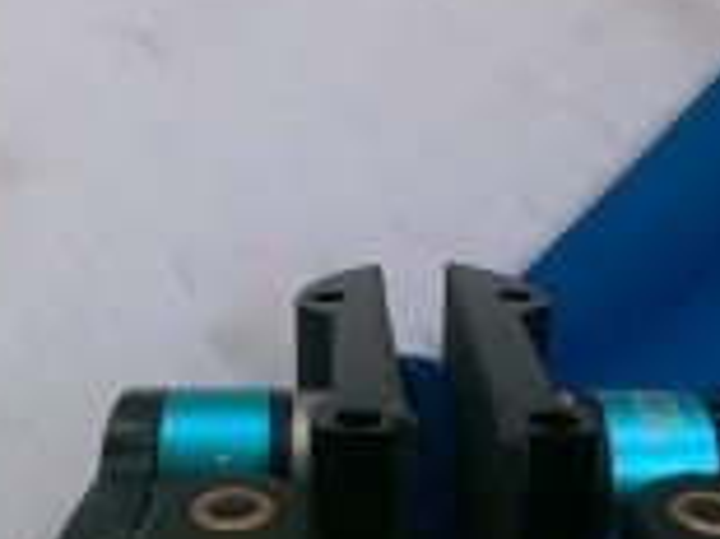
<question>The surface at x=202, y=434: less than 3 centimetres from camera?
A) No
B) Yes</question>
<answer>A</answer>
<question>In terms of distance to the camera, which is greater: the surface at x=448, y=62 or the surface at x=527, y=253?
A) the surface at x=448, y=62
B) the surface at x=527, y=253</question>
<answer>A</answer>
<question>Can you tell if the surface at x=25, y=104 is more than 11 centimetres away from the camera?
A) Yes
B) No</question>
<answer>A</answer>
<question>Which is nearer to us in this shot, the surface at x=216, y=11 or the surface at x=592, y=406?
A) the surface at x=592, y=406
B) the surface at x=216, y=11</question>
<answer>A</answer>
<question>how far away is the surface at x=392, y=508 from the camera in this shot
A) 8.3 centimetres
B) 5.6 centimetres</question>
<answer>A</answer>
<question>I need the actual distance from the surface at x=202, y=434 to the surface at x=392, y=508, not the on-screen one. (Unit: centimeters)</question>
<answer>1.7 centimetres.</answer>
